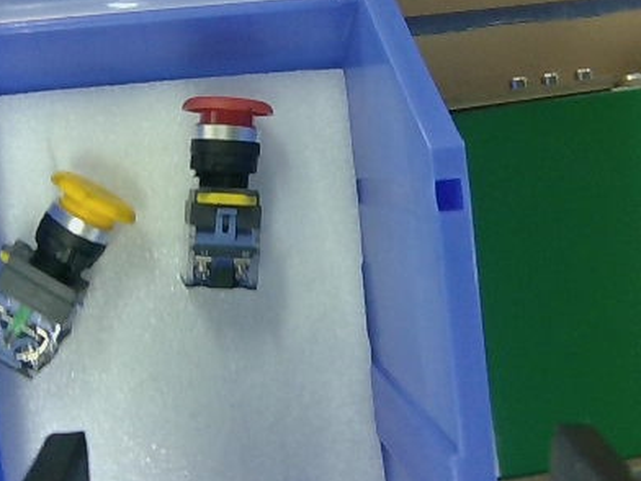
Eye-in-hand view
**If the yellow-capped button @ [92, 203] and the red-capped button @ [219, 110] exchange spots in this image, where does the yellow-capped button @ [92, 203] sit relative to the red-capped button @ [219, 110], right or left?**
right

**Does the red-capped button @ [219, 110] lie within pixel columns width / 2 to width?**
no

